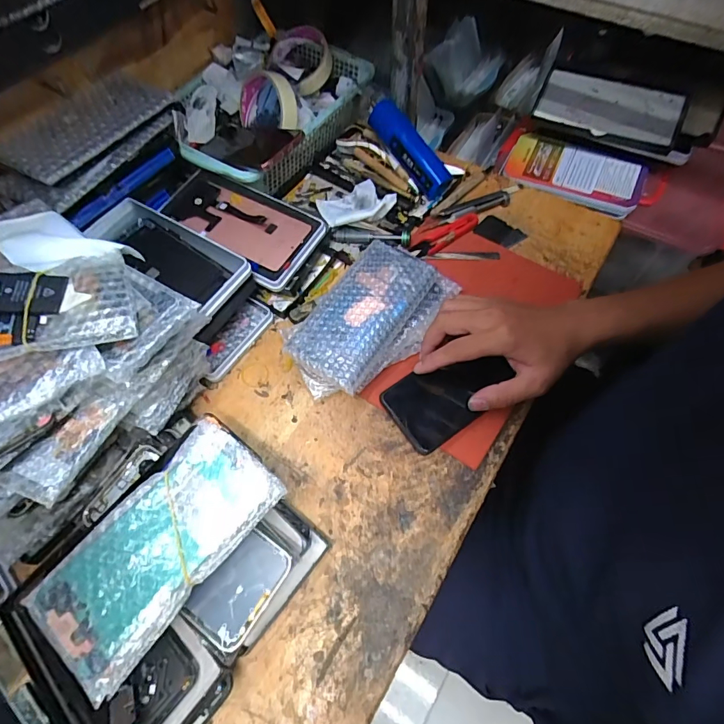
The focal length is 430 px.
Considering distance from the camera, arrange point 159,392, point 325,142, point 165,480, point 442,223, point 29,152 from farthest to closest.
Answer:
point 325,142 → point 442,223 → point 29,152 → point 159,392 → point 165,480

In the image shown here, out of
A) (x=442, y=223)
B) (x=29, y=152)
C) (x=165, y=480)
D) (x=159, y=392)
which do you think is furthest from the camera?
(x=442, y=223)

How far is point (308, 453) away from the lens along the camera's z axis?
0.413 metres

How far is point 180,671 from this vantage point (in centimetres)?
31.2

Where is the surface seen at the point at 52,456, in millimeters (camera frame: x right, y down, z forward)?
(-216, 66, 299)

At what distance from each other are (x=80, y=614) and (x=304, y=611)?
0.160m

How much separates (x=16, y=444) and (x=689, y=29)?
1.987 ft

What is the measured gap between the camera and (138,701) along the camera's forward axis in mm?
300

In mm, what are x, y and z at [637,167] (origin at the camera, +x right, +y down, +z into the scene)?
(357, -253, 555)

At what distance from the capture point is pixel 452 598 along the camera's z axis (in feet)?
1.506

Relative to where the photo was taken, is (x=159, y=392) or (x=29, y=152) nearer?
(x=159, y=392)

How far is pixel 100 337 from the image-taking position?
30.2 centimetres

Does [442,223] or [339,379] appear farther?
[442,223]

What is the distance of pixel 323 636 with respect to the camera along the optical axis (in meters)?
0.344

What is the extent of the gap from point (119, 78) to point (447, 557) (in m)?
0.578

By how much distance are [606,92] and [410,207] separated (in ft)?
0.961

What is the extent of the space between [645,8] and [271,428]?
0.490m

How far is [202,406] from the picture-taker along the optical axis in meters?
0.436

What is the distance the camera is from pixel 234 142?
581 millimetres

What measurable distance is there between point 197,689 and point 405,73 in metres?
0.617

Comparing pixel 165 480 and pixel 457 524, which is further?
pixel 457 524

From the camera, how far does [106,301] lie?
31.0cm

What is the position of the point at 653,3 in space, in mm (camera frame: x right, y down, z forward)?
(238, -293, 350)
